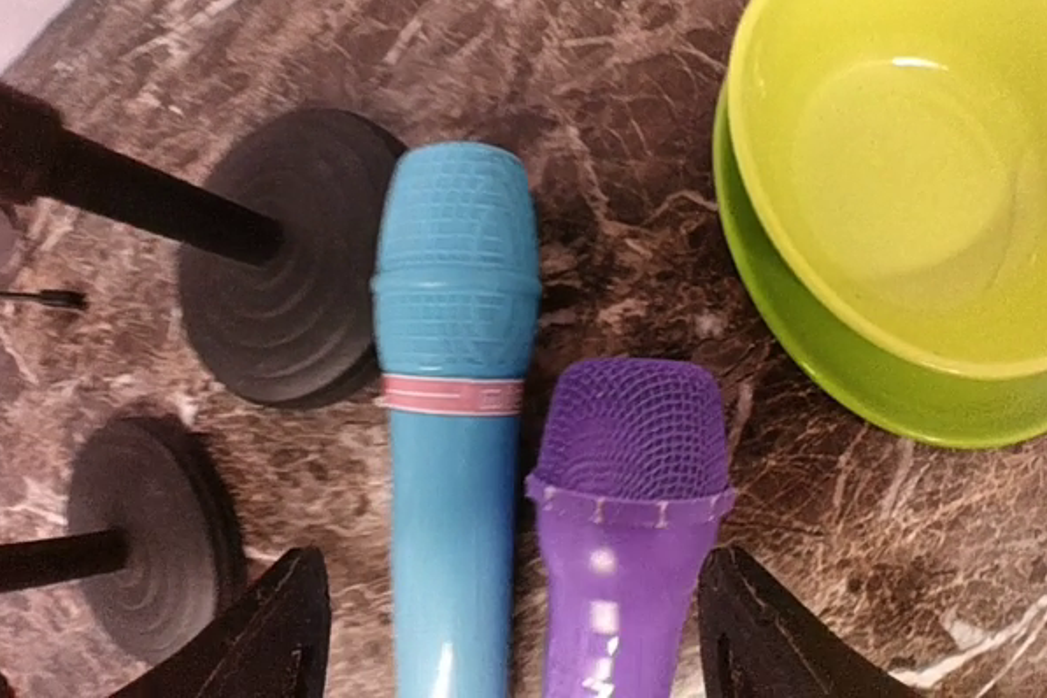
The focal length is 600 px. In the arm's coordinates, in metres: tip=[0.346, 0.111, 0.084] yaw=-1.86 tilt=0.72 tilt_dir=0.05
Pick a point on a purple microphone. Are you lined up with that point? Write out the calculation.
Purple microphone: pixel (630, 491)
Spot straight below the gripper: (555, 543)
Gap right in the image: about 0.016 m
Gap up in the image: about 0.012 m
Image right, in the arm's axes = (cos(yaw), sin(yaw)) = (cos(-1.86), sin(-1.86)) = (-0.285, -0.958)
Image up, in the arm's axes = (-sin(yaw), cos(yaw)) = (0.958, -0.285)
Move = gap right * image right + gap up * image up = 0.016 * (-0.285, -0.958) + 0.012 * (0.958, -0.285) = (0.007, -0.019) m
Target = tip + move = (0.346, 0.111) + (0.007, -0.019) = (0.353, 0.092) m
Distance to move = sqrt(0.007^2 + (-0.019)^2) = 0.02025 m
Lined up (within 0.02 m)? 0.02025 >= 0.02, so no
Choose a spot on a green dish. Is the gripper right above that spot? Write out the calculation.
Green dish: pixel (932, 407)
Spot straight below the gripper: (555, 543)
Gap right in the image: about 0.096 m
Gap up in the image: about 0.024 m
Image right, in the arm's axes = (cos(yaw), sin(yaw)) = (cos(-1.86), sin(-1.86)) = (-0.285, -0.958)
Image up, in the arm's axes = (-sin(yaw), cos(yaw)) = (0.958, -0.285)
Move = gap right * image right + gap up * image up = 0.096 * (-0.285, -0.958) + 0.024 * (0.958, -0.285) = (-0.004, -0.099) m
Target = tip + move = (0.346, 0.111) + (-0.004, -0.099) = (0.342, 0.012) m
Distance to move = sqrt((-0.004)^2 + (-0.099)^2) = 0.099 m
Lined up (within 0.02 m)? 0.099 >= 0.02, so no
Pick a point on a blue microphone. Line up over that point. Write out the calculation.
Blue microphone: pixel (455, 286)
Spot straight below the gripper: (555, 543)
Gap right in the image: about -0.024 m
Gap up in the image: about 0.060 m
Image right, in the arm's axes = (cos(yaw), sin(yaw)) = (cos(-1.86), sin(-1.86)) = (-0.285, -0.958)
Image up, in the arm's axes = (-sin(yaw), cos(yaw)) = (0.958, -0.285)
Move = gap right * image right + gap up * image up = -0.024 * (-0.285, -0.958) + 0.060 * (0.958, -0.285) = (0.064, 0.006) m
Target = tip + move = (0.346, 0.111) + (0.064, 0.006) = (0.410, 0.117) m
Distance to move = sqrt(0.064^2 + 0.006^2) = 0.064 m
Lined up to begin with (within 0.02 m)? 0.064 >= 0.02, so no
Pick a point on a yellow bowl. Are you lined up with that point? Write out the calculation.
Yellow bowl: pixel (907, 79)
Spot straight below the gripper: (555, 543)
Gap right in the image: about 0.102 m
Gap up in the image: about 0.116 m
Image right, in the arm's axes = (cos(yaw), sin(yaw)) = (cos(-1.86), sin(-1.86)) = (-0.285, -0.958)
Image up, in the arm's axes = (-sin(yaw), cos(yaw)) = (0.958, -0.285)
Move = gap right * image right + gap up * image up = 0.102 * (-0.285, -0.958) + 0.116 * (0.958, -0.285) = (0.082, -0.131) m
Target = tip + move = (0.346, 0.111) + (0.082, -0.131) = (0.428, -0.020) m
Distance to move = sqrt(0.082^2 + (-0.131)^2) = 0.155 m
Lined up (within 0.02 m)? 0.155 >= 0.02, so no
